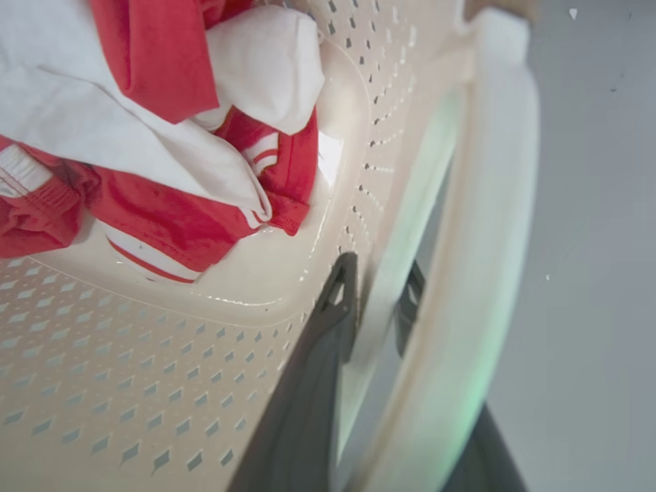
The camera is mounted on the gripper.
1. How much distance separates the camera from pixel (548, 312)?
It's about 22.8 cm away.
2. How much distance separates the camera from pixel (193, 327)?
It's about 22.9 cm away.
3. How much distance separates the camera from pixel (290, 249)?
It's about 22.7 cm away.
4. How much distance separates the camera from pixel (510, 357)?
It's about 24.4 cm away.
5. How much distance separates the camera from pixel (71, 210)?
It's about 20.5 cm away.
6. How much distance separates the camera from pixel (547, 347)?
It's about 23.6 cm away.
